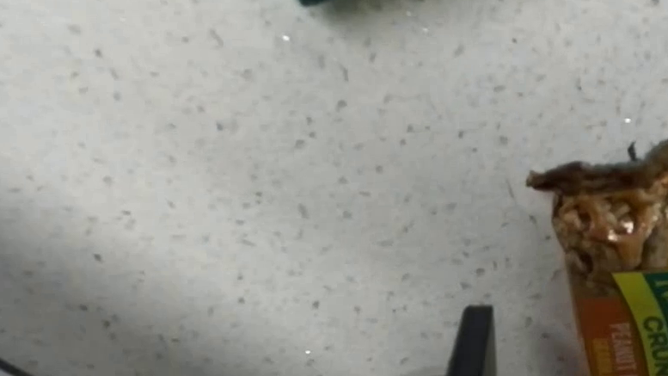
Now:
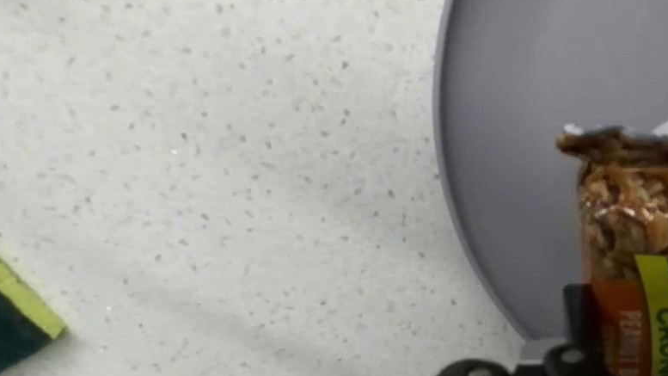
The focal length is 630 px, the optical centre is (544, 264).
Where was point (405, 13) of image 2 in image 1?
out of view
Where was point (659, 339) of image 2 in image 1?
moved
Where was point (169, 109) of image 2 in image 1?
out of view
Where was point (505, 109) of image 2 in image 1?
out of view
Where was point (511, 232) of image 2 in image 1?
out of view
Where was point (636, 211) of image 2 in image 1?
moved
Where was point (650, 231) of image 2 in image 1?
moved
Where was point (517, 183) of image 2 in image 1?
out of view
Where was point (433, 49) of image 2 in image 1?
out of view
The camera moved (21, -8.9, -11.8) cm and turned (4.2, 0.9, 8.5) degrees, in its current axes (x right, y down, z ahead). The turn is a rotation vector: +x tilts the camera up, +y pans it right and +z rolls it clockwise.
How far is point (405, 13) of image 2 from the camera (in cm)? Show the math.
Match in image 1: out of view, so can't triangulate
Depth by eye ≈ 22.1 cm
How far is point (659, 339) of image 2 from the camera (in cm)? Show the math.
Match in image 1: it moved, so can't triangulate
Depth by eye ≈ 16.2 cm
